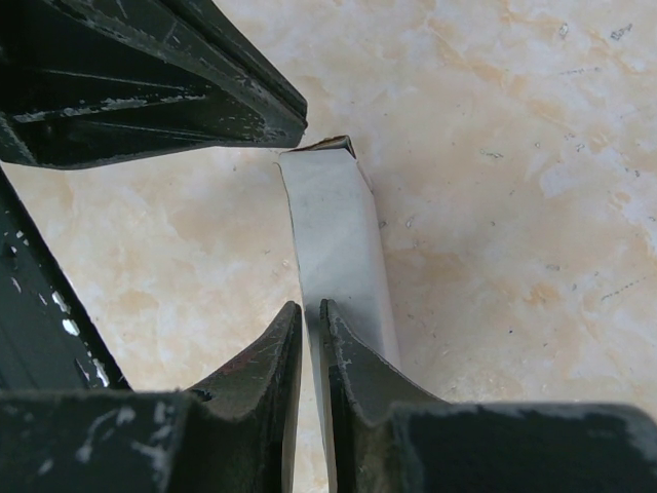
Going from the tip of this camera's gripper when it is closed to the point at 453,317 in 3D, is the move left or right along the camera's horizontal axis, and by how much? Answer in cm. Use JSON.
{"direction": "right", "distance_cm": 6.7}

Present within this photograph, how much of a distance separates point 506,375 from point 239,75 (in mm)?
181

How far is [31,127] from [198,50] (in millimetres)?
52

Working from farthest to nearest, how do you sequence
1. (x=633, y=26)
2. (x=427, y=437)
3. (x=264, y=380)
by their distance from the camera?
(x=633, y=26)
(x=264, y=380)
(x=427, y=437)

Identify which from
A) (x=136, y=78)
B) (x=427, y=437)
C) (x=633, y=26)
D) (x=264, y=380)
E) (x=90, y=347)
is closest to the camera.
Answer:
(x=427, y=437)

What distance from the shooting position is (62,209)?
0.837 feet

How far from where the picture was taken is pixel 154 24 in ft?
0.32

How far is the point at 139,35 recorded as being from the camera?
0.10 m

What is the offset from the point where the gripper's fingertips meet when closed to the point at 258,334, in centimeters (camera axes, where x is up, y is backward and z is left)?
(-2.5, -8.5, 3.2)

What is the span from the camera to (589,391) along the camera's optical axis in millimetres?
208

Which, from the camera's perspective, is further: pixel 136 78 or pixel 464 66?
pixel 464 66

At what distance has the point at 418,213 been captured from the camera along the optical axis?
0.732ft

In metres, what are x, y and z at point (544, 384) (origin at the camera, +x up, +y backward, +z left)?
(-0.066, -0.211, -0.103)

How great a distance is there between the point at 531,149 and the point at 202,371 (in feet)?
0.67

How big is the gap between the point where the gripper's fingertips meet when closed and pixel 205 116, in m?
0.07

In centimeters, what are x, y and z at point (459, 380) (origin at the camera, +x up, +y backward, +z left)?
(-6.6, -21.7, -6.4)

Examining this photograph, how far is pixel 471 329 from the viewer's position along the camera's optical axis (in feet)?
0.71

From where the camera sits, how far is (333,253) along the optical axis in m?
0.15

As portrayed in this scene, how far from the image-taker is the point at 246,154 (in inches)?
9.39

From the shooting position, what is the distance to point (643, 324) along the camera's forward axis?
0.20m

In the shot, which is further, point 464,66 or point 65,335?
point 65,335

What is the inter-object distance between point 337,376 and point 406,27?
200 mm

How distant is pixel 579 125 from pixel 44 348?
30.9cm

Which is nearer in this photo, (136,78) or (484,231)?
(136,78)

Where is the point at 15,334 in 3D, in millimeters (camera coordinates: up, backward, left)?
(-51, -254, 182)

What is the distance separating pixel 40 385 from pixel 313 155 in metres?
0.22

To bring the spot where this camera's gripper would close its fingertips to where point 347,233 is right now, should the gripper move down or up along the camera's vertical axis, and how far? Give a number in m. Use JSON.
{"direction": "up", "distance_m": 0.026}
